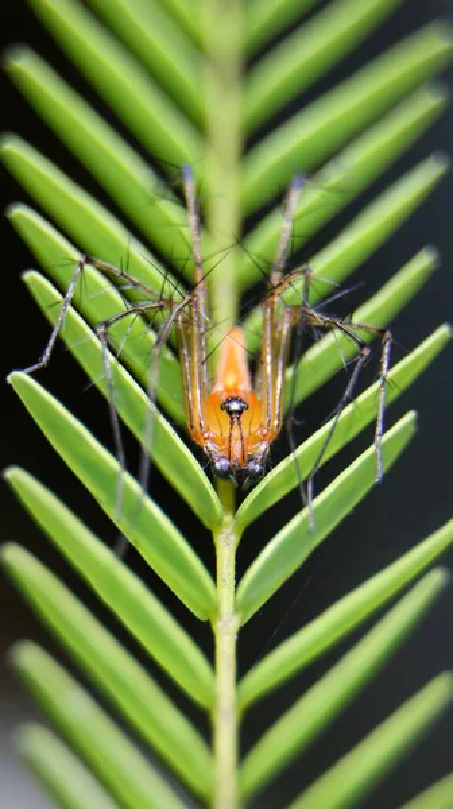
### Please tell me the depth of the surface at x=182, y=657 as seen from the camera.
~5 cm

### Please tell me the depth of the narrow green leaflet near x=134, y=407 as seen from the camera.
~5 cm

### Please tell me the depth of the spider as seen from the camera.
~6 cm

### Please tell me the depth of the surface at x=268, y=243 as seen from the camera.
~6 cm

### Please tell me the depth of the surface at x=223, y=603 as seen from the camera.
~5 cm

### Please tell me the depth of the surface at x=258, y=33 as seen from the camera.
~6 cm

